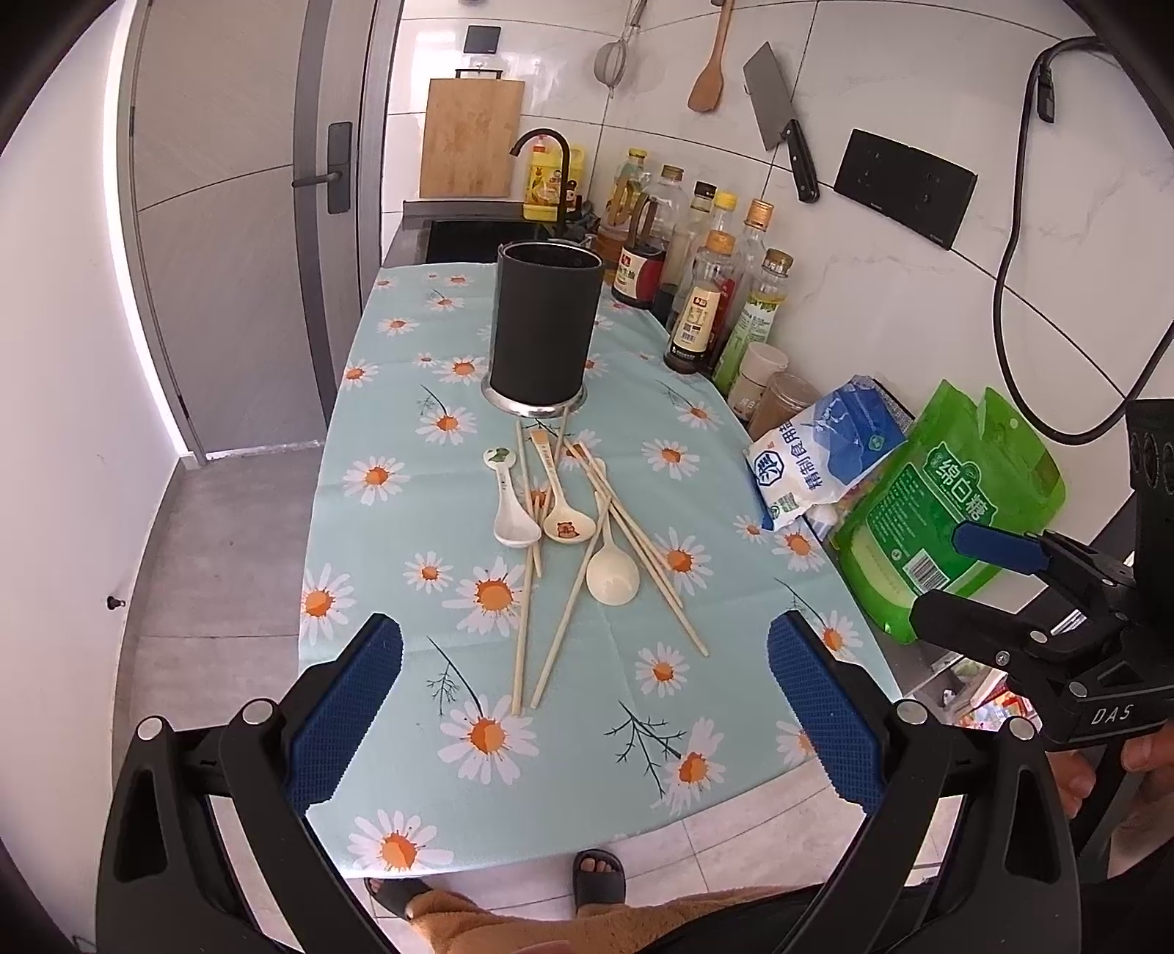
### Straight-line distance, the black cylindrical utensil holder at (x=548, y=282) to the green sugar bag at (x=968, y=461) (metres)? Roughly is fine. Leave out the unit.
0.40

